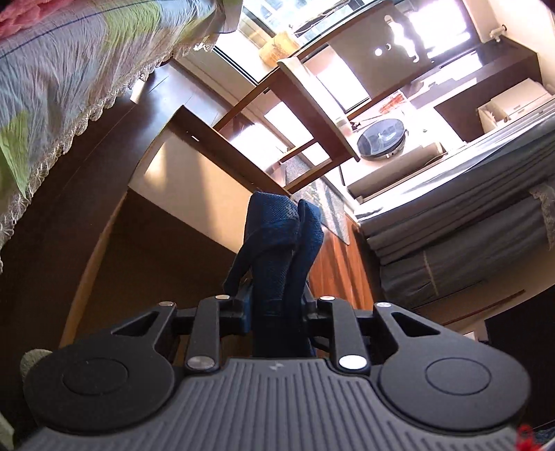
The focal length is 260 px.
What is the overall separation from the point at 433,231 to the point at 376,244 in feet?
1.332

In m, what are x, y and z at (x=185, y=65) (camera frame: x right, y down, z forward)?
(-0.424, -0.730, 0.933)

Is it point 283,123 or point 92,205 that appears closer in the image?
point 92,205

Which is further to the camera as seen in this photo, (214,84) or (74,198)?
(214,84)

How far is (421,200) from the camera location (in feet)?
4.603

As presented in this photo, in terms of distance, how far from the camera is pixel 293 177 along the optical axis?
4.189 ft

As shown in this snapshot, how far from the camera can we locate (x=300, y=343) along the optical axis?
0.116 metres

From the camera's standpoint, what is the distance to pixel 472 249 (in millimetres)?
1387

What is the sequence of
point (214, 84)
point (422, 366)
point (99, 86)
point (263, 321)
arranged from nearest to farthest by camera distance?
point (422, 366) → point (263, 321) → point (99, 86) → point (214, 84)

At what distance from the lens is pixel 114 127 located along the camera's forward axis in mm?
578

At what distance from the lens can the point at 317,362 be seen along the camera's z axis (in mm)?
62

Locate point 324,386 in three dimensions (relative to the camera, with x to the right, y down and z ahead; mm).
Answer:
(10, 37, 53)

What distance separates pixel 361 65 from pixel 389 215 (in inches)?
36.73

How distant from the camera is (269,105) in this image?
1.241 metres

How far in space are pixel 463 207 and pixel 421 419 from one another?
5.725 ft

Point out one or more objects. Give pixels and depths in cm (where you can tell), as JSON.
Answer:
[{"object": "cardboard box", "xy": [194, 183], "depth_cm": 37.2}, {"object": "bed", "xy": [62, 69]}, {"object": "rolled blue shopping bag", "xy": [280, 249], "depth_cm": 12.5}]

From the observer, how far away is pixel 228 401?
47 millimetres

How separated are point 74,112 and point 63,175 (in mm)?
295
